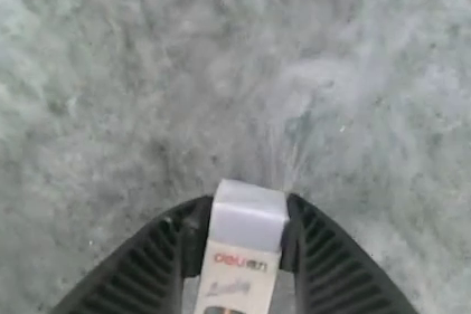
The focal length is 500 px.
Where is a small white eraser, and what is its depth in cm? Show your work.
Position in the image: (238, 269)
Edges: (199, 288), (269, 302)
Apparent span = √((269 − 199)² + (302 − 288)²) = 71 px
Real span ≈ 1.7 cm
Depth = focal length × real span / apparent span = 500 × 1.7 / 71 = 12.0 cm
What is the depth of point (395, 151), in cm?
14.9
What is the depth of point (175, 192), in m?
0.153
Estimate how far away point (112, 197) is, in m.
0.153
